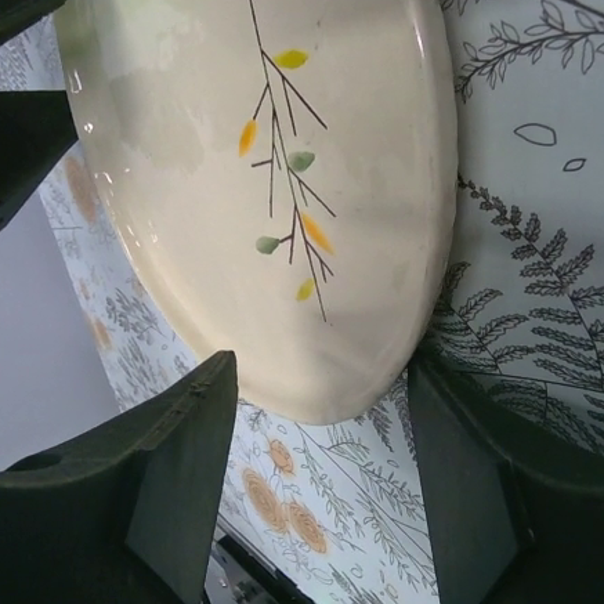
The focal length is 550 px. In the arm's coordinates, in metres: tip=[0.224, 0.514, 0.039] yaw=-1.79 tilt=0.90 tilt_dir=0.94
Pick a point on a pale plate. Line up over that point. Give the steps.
Pale plate: pixel (261, 101)
Going straight down, the gripper lands at: (372, 338)
Gap right in the picture ≈ -0.046 m
Gap up in the picture ≈ 0.059 m
Picture right, in the arm's axes = (cos(yaw), sin(yaw)) = (cos(-1.79), sin(-1.79)) = (-0.217, -0.976)
Picture up, in the arm's axes = (-sin(yaw), cos(yaw)) = (0.976, -0.217)
Move = gap right · picture right + gap up · picture up = -0.046 · (-0.217, -0.976) + 0.059 · (0.976, -0.217) = (0.068, 0.032) m
Goal = tip + move = (0.224, 0.514) + (0.068, 0.032) = (0.292, 0.546) m
Length of the move = √(0.068² + 0.032²) = 0.075 m
Lined up to begin with (within 0.02 m)? 0.075 ≥ 0.02, so no
